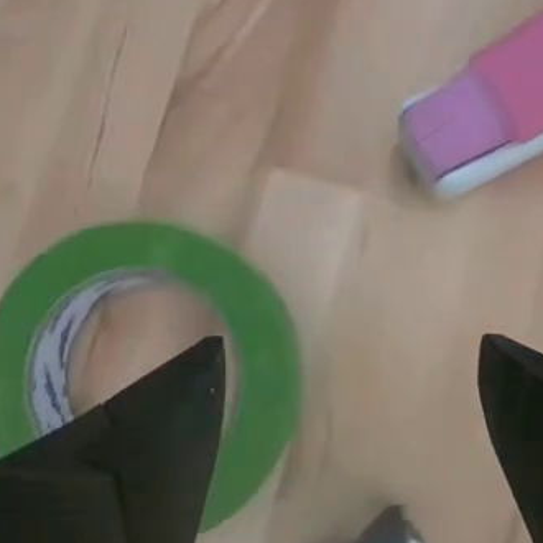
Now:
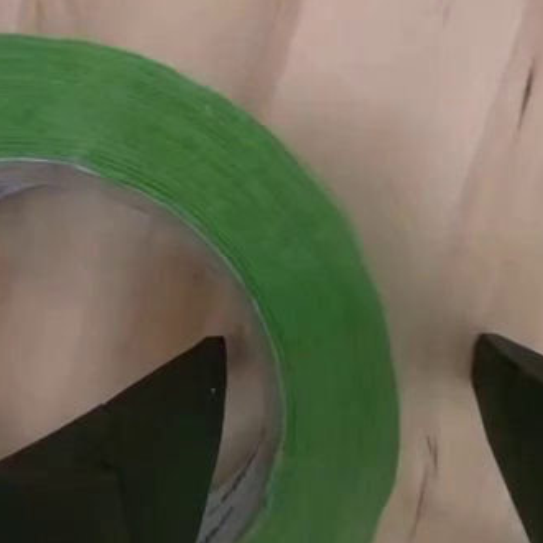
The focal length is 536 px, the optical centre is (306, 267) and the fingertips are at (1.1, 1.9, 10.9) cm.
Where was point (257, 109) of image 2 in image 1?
[238, 248]
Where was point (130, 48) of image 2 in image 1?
[181, 223]
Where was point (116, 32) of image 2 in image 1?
[174, 217]
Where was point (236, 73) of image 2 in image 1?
[228, 234]
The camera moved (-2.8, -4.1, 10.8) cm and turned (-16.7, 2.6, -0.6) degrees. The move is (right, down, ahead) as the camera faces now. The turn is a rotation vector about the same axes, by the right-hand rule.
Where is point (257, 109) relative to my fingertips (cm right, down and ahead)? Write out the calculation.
Match in image 1: (238, 248)
Lens distortion: small
Without the rotation = (238, 248) rotated by (16.7, -2.6, 0.6) degrees = (210, 84)
Shift in x = 210 - 257 = -47 px
Pixels from centre = 210 - 306 = -96 px
Depth = (focal length * move right - pixels from centre * move ahead) / shift = (536 * (-2.8) - (-96) * 10.8) / (-47) = (-1500.8 - (-1036.8)) / (-47) = -464 / (-47) = 9.9 cm
Right of the camera = (x - centre x) * depth / focal length = (257 - 306) * 9.9 / 536 = -0.9 cm
Down from the camera = (y - centre y) * depth / focal length = (109 - 267) * 9.9 / 536 = -2.9 cm
Offset = (right, down, depth) - fingertips = (-0.9, -2.9, 9.9) - (1.1, 1.9, 10.9) = (-2.0, -4.8, -1.0) cm
Is that point where the fingertips would close? no
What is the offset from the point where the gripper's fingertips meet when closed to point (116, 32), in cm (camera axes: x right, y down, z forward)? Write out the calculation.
Match in image 1: (174, 217)
Lens distortion: small, but there's too little parallax to triangulate reliably
Depth by eye ≈ 10.2 cm
Right of the camera = (x - centre x) * depth / focal length = (116 - 306) * 10.2 / 536 = -3.6 cm
Down from the camera = (y - centre y) * depth / focal length = (32 - 267) * 10.2 / 536 = -4.5 cm
Offset = (right, down, depth) - fingertips = (-3.6, -4.5, 10.2) - (1.1, 1.9, 10.9) = (-4.7, -6.4, -0.7) cm
Is that point where the fingertips would close? no
